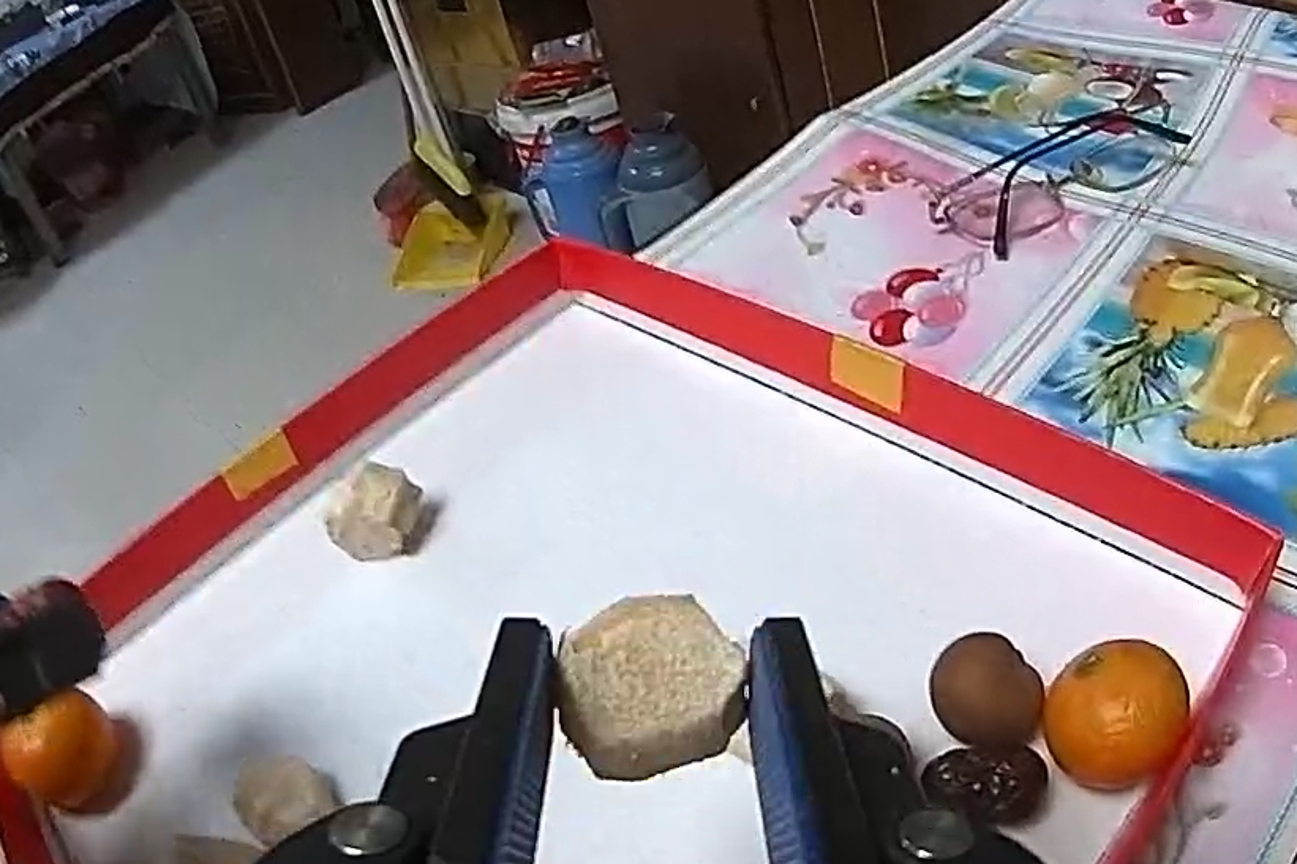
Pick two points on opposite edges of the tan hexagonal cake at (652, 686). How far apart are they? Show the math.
Real span ~ 2.4 cm
Edges: (652, 594), (652, 777)
Apparent span = 777 - 594 = 183 px
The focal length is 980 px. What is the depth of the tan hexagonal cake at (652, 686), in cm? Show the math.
Depth = focal length * real span / apparent span = 980 * 2.4 / 183 = 12.9 cm
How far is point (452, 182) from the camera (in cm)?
206.1
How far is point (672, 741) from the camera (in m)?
0.117
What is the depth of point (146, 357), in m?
2.236
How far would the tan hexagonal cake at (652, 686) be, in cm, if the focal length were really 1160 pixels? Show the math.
Depth = focal length * real span / apparent span = 1160 * 2.4 / 183 = 15.2 cm
